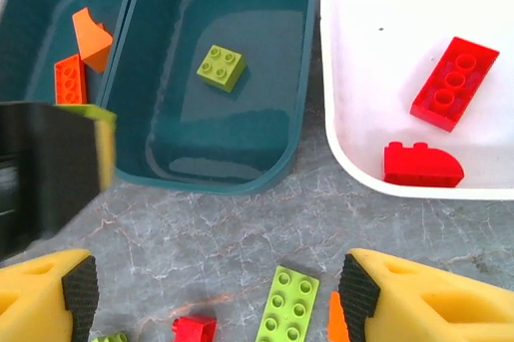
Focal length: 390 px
What is the lateral distance, with direction, from the gripper tips to the flat green lego at (285, 313)?
Answer: Right 4.8 centimeters.
How far ahead, along the approach direction, is the white tub at (392, 4) from the gripper fingers?
Answer: Roughly 28.2 centimeters.
Is the white tub at (392, 4) to the gripper's left or to its right?
Answer: Right.
Please tell me the depth of the flat green lego at (285, 313) as seen from the camera.
Answer: Roughly 27.4 centimeters.
